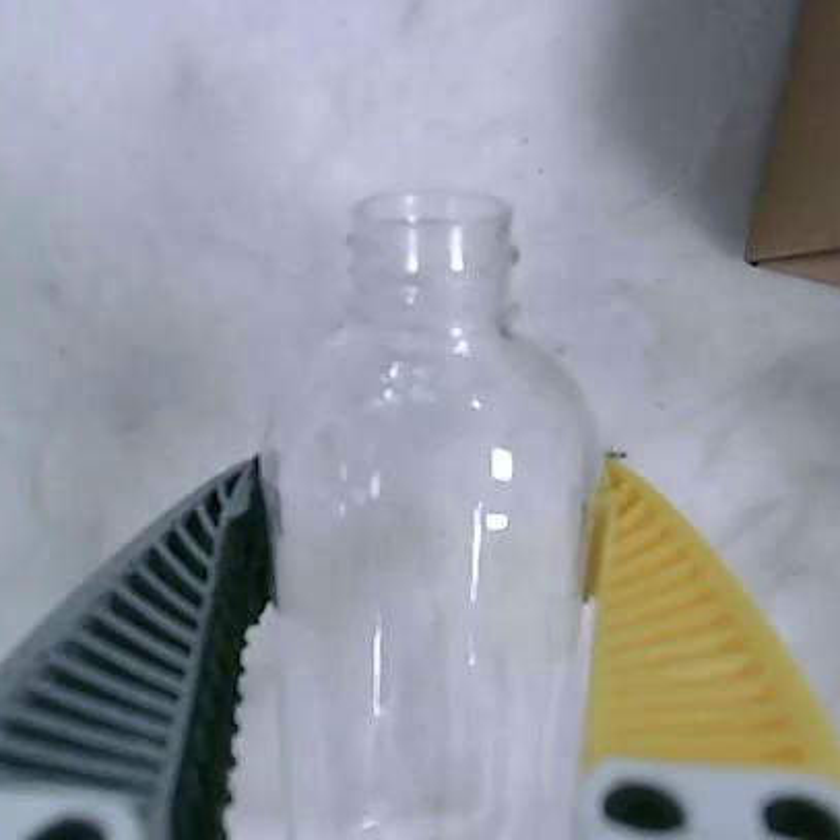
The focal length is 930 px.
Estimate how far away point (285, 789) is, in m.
0.148
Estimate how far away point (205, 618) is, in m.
0.098
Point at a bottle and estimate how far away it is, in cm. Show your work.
Pixel: (432, 463)
Edge pixels: (271, 515), (583, 515)
Apparent size = 583 - 271 = 312 px
Real size ~ 4.3 cm
Distance from the camera = focal length * real size / apparent size = 930 * 4.3 / 312 = 12.8 cm
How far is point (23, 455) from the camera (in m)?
0.154
